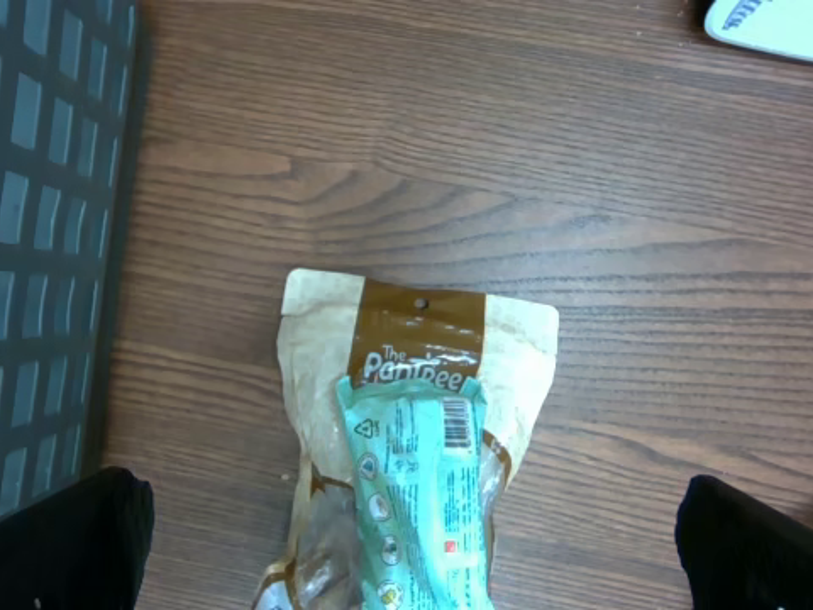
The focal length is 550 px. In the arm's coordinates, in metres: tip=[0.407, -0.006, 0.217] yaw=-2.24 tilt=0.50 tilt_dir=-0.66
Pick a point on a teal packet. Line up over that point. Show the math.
Teal packet: at (412, 421)
Going straight down, the gripper lands at: (408, 388)
Error right in the picture ≈ 0.002 m
Error up in the picture ≈ -0.015 m
Picture right, in the arm's axes = (cos(yaw), sin(yaw)) = (cos(-2.24), sin(-2.24)) = (-0.620, -0.784)
Picture up, in the arm's axes = (-sin(yaw), cos(yaw)) = (0.784, -0.620)
Move = error right * picture right + error up * picture up = 0.002 * (-0.620, -0.784) + (-0.015) * (0.784, -0.620) = (-0.013, 0.008) m
New position = tip + move = (0.407, -0.006) + (-0.013, 0.008) = (0.394, 0.002) m
Distance to move = sqrt((-0.013)^2 + 0.008^2) = 0.015 m
Already lined up (within 0.02 m)? 0.015 < 0.02, so yes
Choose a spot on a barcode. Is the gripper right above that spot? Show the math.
Barcode: at (458, 405)
Going straight down, the gripper lands at: (408, 388)
Error right in the picture ≈ 0.025 m
Error up in the picture ≈ -0.009 m
Picture right, in the arm's axes = (cos(yaw), sin(yaw)) = (cos(-2.24), sin(-2.24)) = (-0.620, -0.784)
Picture up, in the arm's axes = (-sin(yaw), cos(yaw)) = (0.784, -0.620)
Move = error right * picture right + error up * picture up = 0.025 * (-0.620, -0.784) + (-0.009) * (0.784, -0.620) = (-0.023, -0.014) m
New position = tip + move = (0.407, -0.006) + (-0.023, -0.014) = (0.384, -0.020) m
Distance to move = sqrt((-0.023)^2 + (-0.014)^2) = 0.027 m
Lined up (within 0.02 m)? 0.027 >= 0.02, so no
